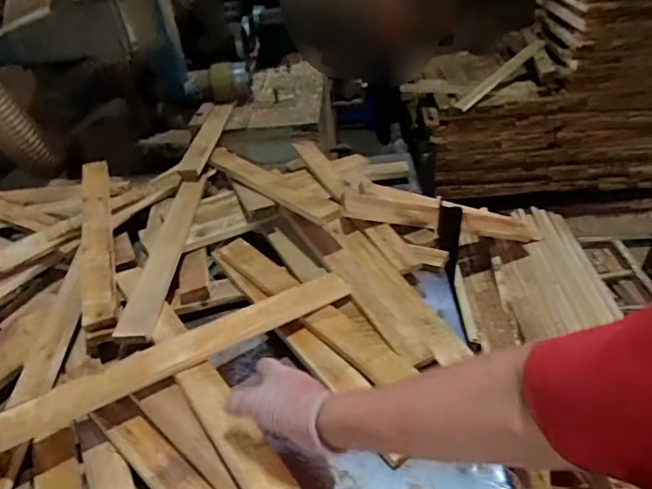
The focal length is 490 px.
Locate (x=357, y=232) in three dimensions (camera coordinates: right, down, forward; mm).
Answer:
(62, -23, 953)

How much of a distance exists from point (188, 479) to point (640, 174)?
2308mm

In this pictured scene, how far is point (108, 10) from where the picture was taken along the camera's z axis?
1.205 metres

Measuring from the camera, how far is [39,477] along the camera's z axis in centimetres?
60.4

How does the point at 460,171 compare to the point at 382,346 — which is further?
the point at 460,171

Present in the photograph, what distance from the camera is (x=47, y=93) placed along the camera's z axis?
5.291ft

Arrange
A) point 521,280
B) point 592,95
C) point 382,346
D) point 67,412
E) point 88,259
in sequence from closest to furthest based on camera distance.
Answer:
point 67,412 → point 382,346 → point 88,259 → point 521,280 → point 592,95

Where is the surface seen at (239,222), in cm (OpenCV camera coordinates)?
(-18.1, -4.6, 101.5)

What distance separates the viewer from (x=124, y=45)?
1.287 m

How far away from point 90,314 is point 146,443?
25.0 cm

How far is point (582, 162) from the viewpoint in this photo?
2.158 metres

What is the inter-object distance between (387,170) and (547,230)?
434 millimetres

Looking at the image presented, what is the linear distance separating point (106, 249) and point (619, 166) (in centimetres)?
215.1

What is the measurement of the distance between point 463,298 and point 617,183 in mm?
1607

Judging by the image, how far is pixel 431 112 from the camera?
2193 millimetres

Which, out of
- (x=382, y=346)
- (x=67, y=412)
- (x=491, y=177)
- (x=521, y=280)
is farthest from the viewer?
(x=491, y=177)

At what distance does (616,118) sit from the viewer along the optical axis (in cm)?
206.1

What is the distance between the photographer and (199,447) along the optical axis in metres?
0.611

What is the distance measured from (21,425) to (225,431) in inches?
9.51

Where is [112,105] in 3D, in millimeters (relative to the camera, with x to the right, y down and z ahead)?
(-745, -485, 1695)

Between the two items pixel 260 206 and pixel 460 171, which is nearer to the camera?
pixel 260 206

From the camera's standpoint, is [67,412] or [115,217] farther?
[115,217]

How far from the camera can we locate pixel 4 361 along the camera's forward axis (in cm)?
77.7
